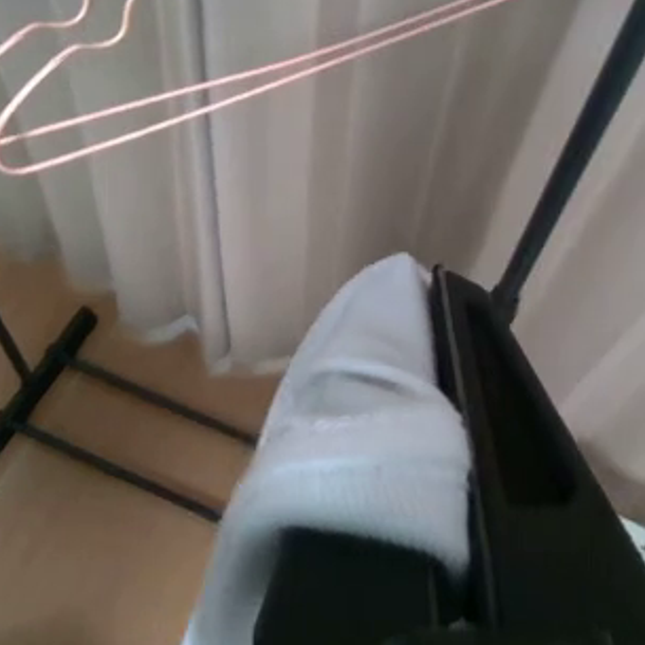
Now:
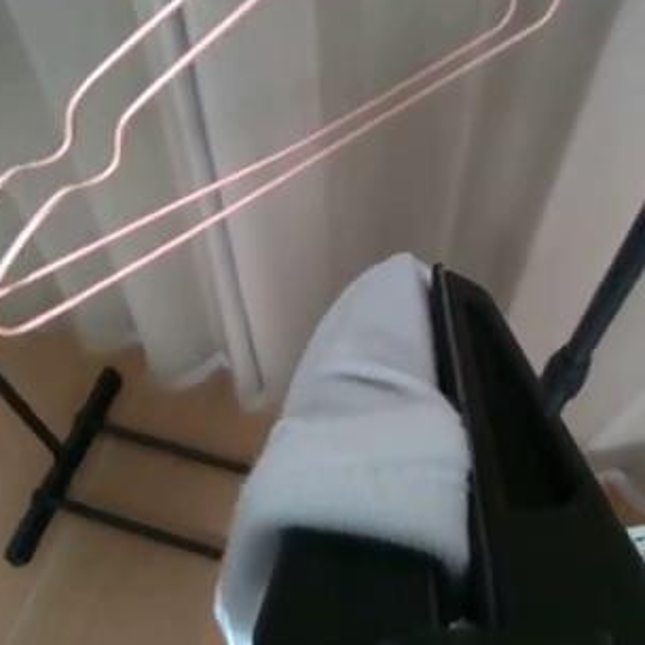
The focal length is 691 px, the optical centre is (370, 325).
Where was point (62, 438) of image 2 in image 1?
[31, 366]
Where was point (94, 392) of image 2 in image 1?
[68, 327]
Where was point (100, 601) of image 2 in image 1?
[46, 524]
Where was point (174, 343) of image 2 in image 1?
[152, 289]
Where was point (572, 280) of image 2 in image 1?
hidden
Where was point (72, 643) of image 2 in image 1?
[14, 560]
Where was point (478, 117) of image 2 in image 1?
[458, 92]
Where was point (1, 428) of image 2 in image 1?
out of view
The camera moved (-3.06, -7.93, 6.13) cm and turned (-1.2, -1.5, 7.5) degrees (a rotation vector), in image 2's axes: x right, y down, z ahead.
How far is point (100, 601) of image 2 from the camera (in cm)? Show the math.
In image 1: (46, 524)
Lens distortion: small
Without the rotation = (46, 524) rotated by (1.2, 1.5, -7.5) degrees = (97, 545)
Shift in y = 545 − 601 = -56 px
Pixels from centre = 545 − 325 = 220 px
Depth = (focal length × move down − pixels from centre × move ahead) / shift = (691 × (-7.93) − 220 × 6.13) / (-56) = (-5479.63 − 1348.6) / (-56) = -6828.23 / (-56) = 121.9 cm
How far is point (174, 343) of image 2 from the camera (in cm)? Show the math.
In image 1: (152, 289)
Lens distortion: small
Without the rotation = (152, 289) rotated by (1.2, 1.5, -7.5) degrees = (168, 302)
Shift in y = 302 − 343 = -41 px
Pixels from centre = 302 − 325 = -23 px
Depth = (focal length × move down − pixels from centre × move ahead) / shift = (691 × (-7.93) − (-23) × 6.13) / (-41) = (-5479.63 − (-140.99)) / (-41) = -5338.64 / (-41) = 130.2 cm
